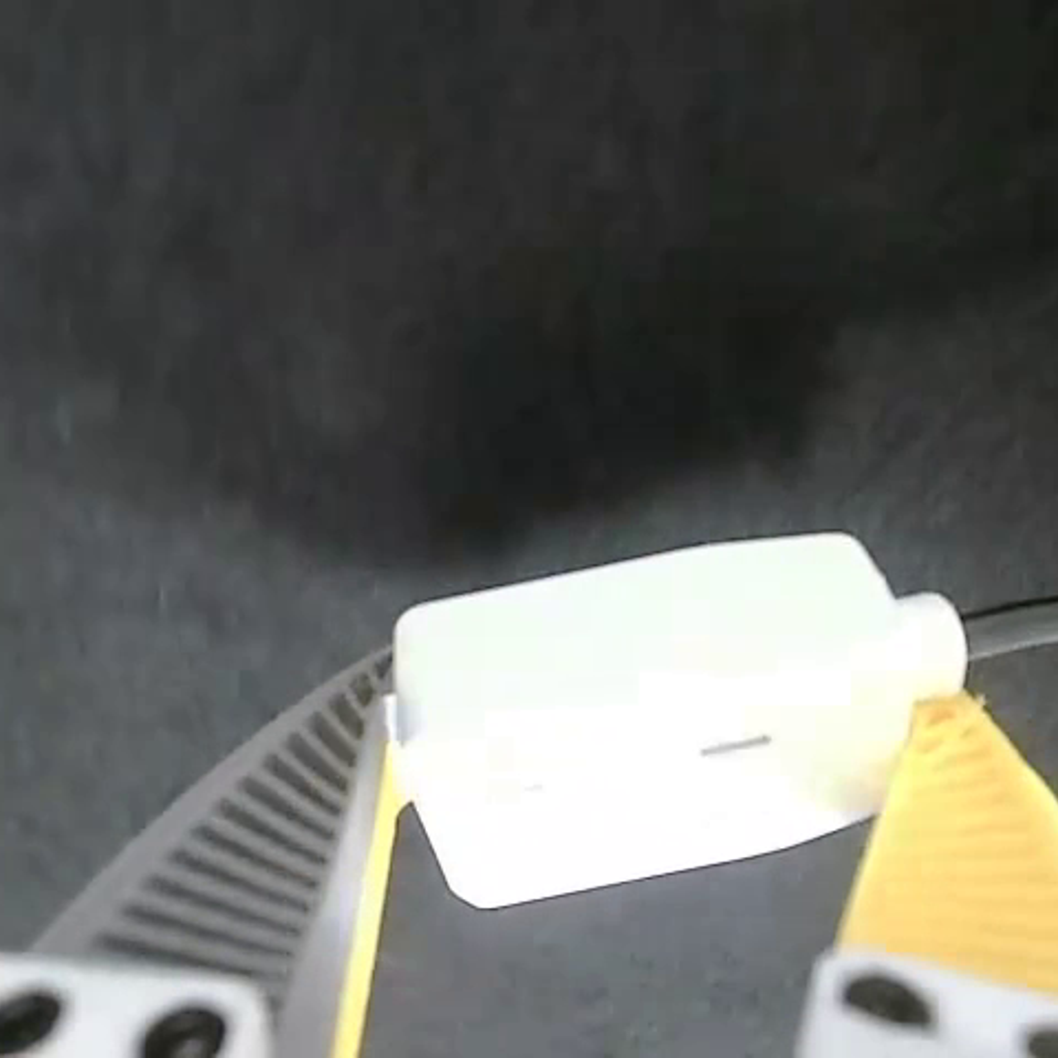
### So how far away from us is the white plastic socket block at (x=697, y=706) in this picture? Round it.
About 0.10 m

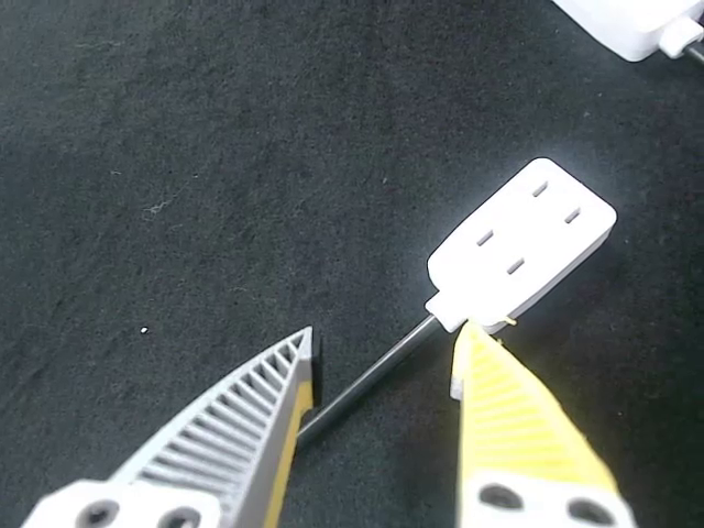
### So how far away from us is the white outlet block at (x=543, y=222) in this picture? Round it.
About 0.14 m

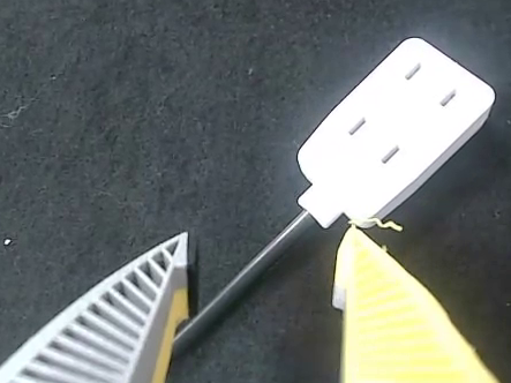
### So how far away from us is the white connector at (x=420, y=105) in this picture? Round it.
About 0.14 m

